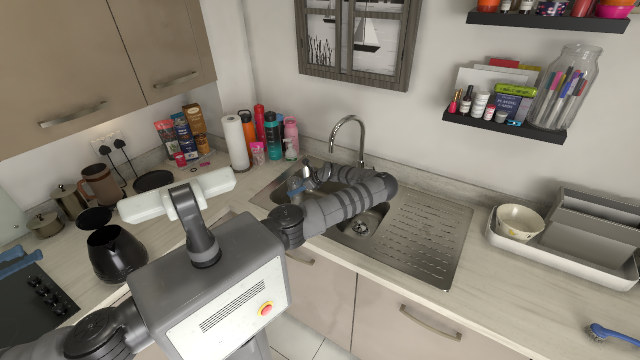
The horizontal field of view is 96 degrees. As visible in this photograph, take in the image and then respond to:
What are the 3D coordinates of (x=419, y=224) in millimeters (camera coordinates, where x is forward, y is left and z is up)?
(1276, -435, -194)

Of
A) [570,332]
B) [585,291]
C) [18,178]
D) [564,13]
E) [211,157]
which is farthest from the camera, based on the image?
[211,157]

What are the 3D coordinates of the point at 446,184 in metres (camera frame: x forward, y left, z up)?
(1.399, -0.606, -0.022)

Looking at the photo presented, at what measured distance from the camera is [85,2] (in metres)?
0.967

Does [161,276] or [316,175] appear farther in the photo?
[316,175]

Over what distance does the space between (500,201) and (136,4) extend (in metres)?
1.682

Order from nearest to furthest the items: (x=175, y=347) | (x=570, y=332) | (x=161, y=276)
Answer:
1. (x=175, y=347)
2. (x=161, y=276)
3. (x=570, y=332)

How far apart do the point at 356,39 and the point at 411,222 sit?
83.6 cm

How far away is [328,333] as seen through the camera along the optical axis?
5.257 feet

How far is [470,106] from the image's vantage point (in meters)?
1.123

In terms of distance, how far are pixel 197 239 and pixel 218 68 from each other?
118.0cm

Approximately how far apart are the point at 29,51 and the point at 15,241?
2.821 ft

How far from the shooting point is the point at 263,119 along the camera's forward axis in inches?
65.94

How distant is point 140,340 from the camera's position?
601 mm

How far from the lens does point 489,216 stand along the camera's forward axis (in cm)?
128.8

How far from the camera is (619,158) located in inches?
39.69

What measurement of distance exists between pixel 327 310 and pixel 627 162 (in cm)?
132.7

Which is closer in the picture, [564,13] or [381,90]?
[564,13]

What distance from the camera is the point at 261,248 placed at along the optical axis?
690mm

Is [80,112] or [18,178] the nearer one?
[80,112]

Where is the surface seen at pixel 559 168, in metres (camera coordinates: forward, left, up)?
(1.122, -0.920, 0.044)

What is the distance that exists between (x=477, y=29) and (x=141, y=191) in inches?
64.63

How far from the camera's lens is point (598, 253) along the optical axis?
3.490 feet
